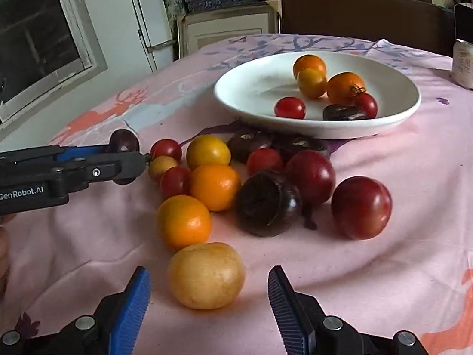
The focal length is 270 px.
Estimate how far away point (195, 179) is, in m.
0.185
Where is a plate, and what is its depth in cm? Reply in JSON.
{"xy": [250, 89], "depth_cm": 34.0}
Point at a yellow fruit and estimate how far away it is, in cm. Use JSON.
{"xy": [204, 273], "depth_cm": 12.6}
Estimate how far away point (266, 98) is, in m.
0.318
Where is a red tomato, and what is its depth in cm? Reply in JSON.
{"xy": [288, 106], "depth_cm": 24.0}
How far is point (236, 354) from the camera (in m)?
0.116
